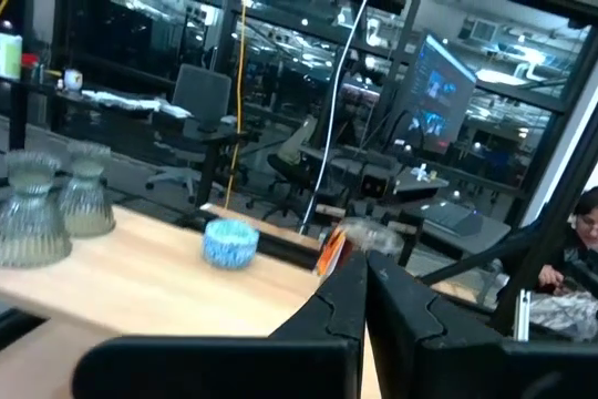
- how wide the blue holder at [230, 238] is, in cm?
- About 6.0 centimeters across.
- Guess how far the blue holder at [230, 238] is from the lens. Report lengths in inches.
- 16.0 inches or so.
